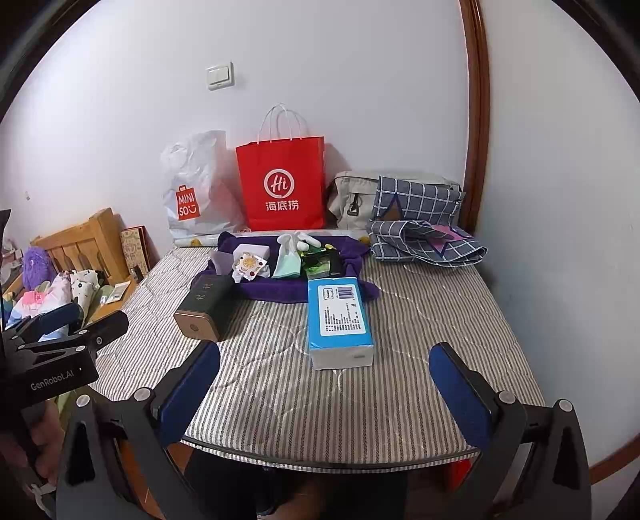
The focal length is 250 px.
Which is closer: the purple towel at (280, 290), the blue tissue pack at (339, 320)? the blue tissue pack
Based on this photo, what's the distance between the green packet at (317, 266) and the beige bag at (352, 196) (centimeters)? 25.1 centimetres
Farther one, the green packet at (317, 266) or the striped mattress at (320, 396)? the green packet
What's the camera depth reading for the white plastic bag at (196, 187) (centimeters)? 59.1 centimetres
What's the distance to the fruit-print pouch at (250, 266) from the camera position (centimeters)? 53.8 centimetres
